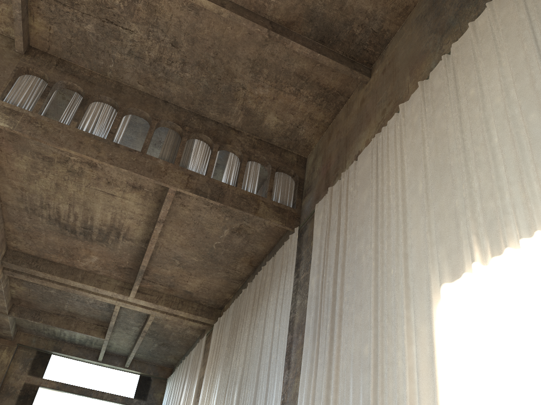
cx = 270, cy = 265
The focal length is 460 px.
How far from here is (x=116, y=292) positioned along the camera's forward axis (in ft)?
57.4

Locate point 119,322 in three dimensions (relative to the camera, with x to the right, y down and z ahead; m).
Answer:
(-6.96, 2.67, 21.36)

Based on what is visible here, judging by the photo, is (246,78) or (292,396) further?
(246,78)

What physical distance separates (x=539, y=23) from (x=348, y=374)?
5501mm

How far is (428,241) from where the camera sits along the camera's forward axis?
6539 millimetres

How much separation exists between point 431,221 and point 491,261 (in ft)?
5.00

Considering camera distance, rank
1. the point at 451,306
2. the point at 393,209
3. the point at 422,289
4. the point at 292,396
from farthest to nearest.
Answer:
1. the point at 292,396
2. the point at 393,209
3. the point at 422,289
4. the point at 451,306

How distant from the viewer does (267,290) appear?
1320 centimetres

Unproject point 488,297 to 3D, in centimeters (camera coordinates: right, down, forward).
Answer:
(246, 36, 522)

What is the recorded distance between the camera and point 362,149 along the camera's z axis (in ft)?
33.8

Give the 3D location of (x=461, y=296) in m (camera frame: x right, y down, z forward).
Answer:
(2.31, 0.38, 5.61)

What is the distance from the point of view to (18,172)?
12888 millimetres

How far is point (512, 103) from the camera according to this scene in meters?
5.82

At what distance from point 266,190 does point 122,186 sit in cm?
398

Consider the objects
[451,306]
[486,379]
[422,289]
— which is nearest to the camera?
[486,379]

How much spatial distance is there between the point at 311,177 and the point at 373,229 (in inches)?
209

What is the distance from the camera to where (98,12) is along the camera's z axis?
431 inches

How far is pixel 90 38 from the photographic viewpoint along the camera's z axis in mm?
11558

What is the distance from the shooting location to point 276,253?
44.1 ft

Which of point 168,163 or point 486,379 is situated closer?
point 486,379

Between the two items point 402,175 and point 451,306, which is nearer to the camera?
point 451,306

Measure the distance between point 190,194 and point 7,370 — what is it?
17.5 metres

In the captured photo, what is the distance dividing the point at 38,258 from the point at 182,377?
8327mm
